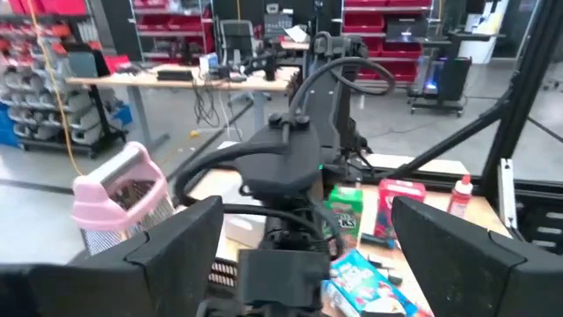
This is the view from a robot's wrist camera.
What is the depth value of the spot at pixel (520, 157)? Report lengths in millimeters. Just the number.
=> 2777
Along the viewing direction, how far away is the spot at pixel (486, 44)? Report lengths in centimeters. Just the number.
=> 378.2
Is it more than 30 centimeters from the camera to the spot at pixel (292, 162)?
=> no
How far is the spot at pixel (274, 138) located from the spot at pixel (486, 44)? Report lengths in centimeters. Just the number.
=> 473.8
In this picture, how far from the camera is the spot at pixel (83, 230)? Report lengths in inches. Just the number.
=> 13.8
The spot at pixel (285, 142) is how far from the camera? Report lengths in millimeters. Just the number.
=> 218
